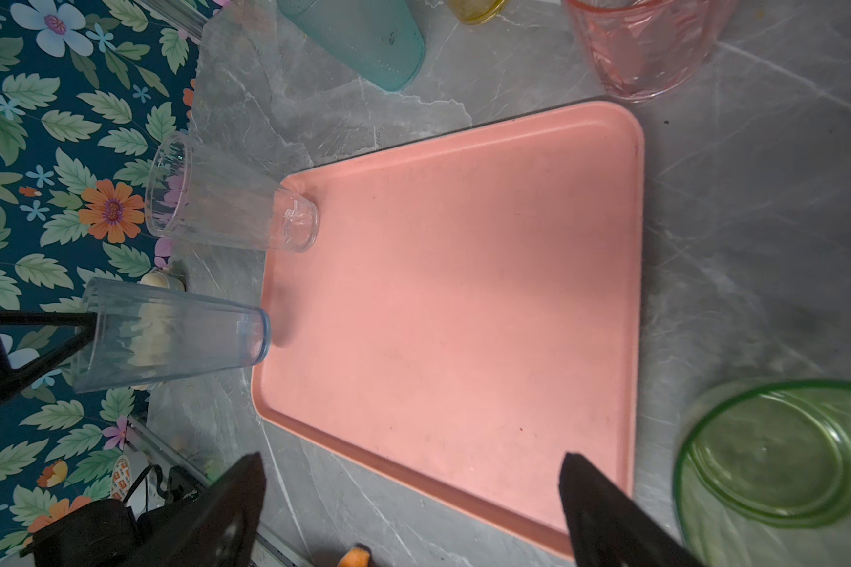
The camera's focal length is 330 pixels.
The salmon-pink tray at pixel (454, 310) sideways from the fingers: how far in cm? A rough figure will do. Reply in plain English.
That's 4 centimetres right.
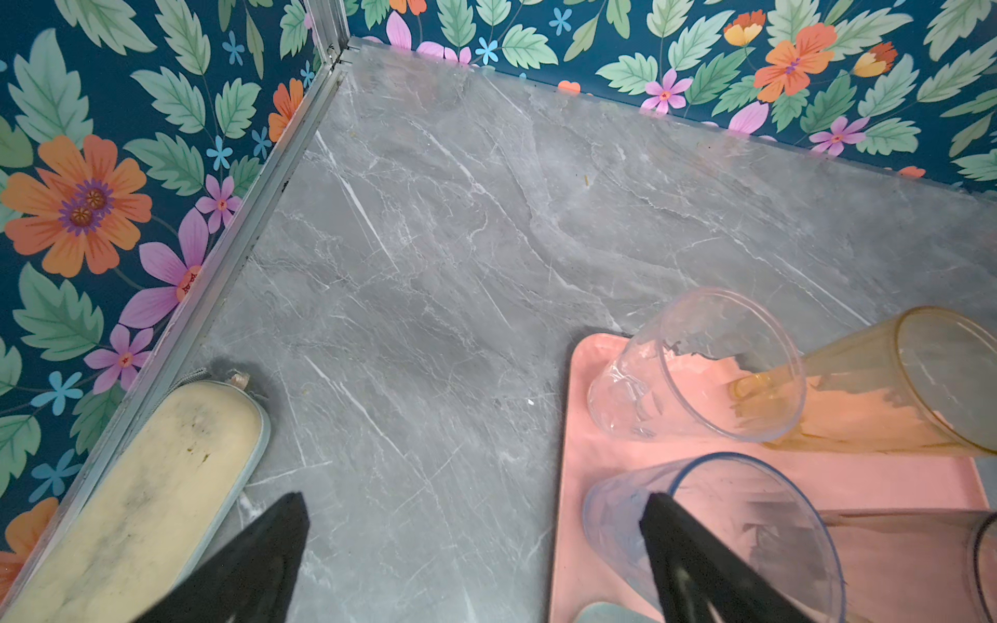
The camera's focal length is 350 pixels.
The tray at pixel (843, 481) sideways from the fingers: how far in cm? A rough figure will do. Reply in plain English.
That's 33 centimetres right.
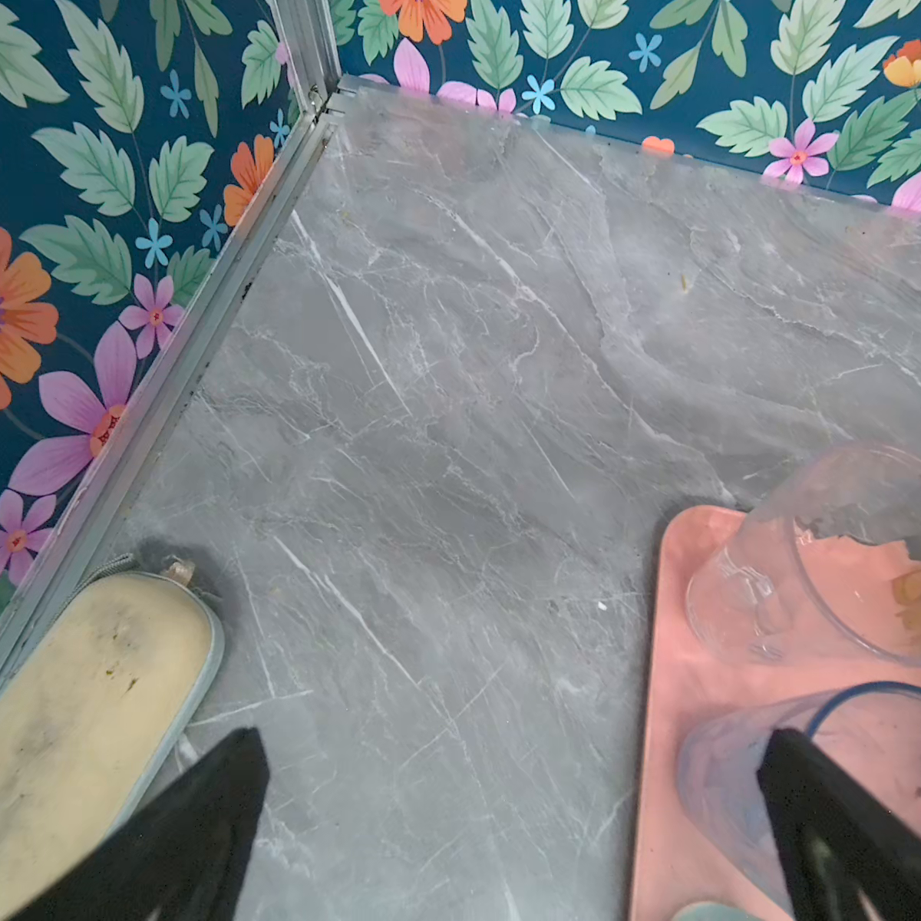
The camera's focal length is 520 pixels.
The beige oblong case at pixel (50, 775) sideways from the fingers: how far in cm? A rough figure will do. Reply in plain English.
That's 21 centimetres left.
